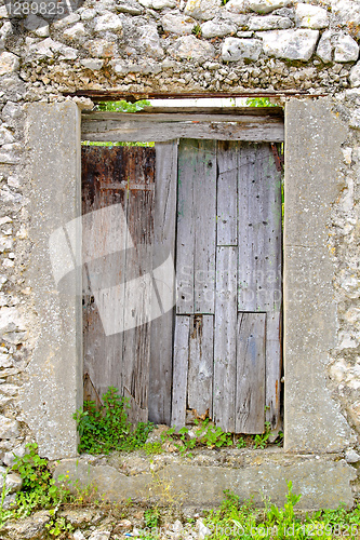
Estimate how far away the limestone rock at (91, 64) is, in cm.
251.8
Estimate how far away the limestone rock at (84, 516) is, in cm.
241.4
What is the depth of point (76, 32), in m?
2.512
